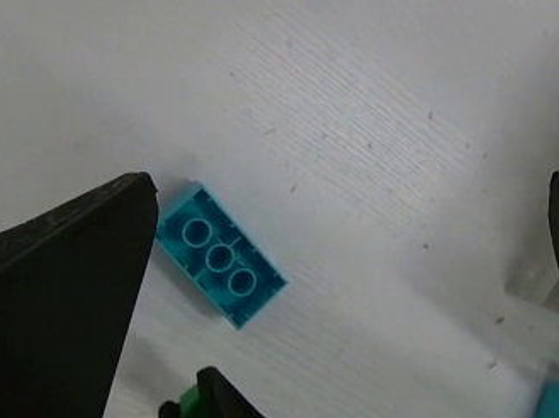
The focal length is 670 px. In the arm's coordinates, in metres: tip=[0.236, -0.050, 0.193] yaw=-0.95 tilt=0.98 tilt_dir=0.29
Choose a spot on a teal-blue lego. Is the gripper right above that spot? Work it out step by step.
Teal-blue lego: pixel (216, 254)
Spot straight below the gripper: (195, 155)
Error right in the image: about 0.007 m
Error up in the image: about -0.045 m
Image right, in the arm's axes = (cos(yaw), sin(yaw)) = (cos(-0.95), sin(-0.95)) = (0.582, -0.813)
Image up, in the arm's axes = (-sin(yaw), cos(yaw)) = (0.813, 0.582)
Move = error right * image right + error up * image up = 0.007 * (0.582, -0.813) + (-0.045) * (0.813, 0.582) = (-0.033, -0.032) m
Target = tip + move = (0.236, -0.050) + (-0.033, -0.032) = (0.203, -0.082) m
Length of the move = sqrt((-0.033)^2 + (-0.032)^2) = 0.046 m
Lined up (within 0.02 m)? 0.046 >= 0.02, so no
